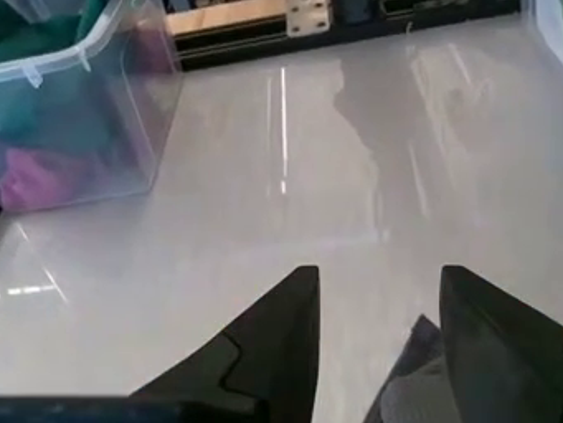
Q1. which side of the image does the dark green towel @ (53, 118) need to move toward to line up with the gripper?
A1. right

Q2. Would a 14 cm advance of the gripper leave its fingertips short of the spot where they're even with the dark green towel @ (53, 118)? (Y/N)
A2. Y.

